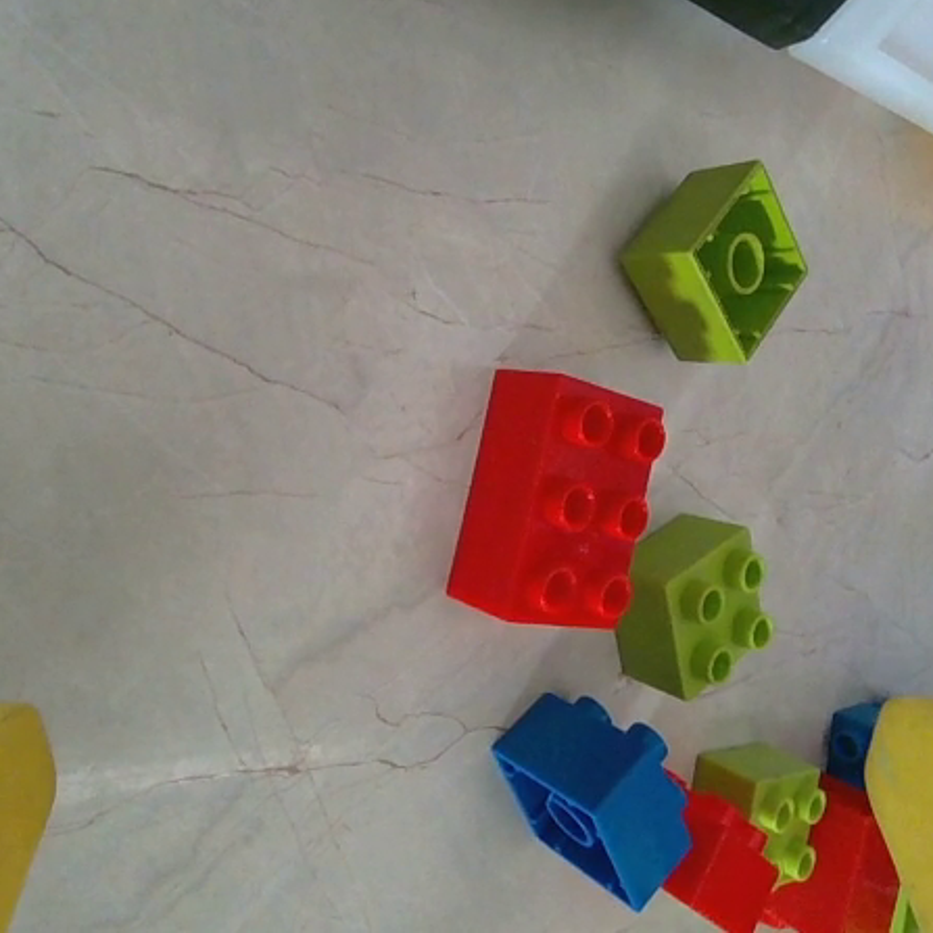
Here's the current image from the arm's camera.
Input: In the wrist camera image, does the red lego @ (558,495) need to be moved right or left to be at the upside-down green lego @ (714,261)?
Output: Right.
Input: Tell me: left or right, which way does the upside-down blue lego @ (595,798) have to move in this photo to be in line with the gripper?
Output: Left.
